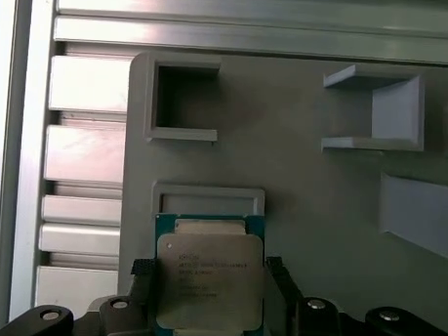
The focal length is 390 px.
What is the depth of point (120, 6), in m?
0.22
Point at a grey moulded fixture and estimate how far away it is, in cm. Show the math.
Pixel: (395, 91)
Edge pixels: (372, 150), (374, 68)
Apparent size = √((374 − 372)² + (150 − 68)²) = 82 px
Actual size ≈ 3.7 cm
Depth = focal length × actual size ÷ apparent size = 390 × 3.7 ÷ 82 = 17.6 cm
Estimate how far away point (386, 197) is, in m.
0.21
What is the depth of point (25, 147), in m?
0.22
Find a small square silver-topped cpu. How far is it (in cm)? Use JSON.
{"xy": [211, 296], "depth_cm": 15.1}
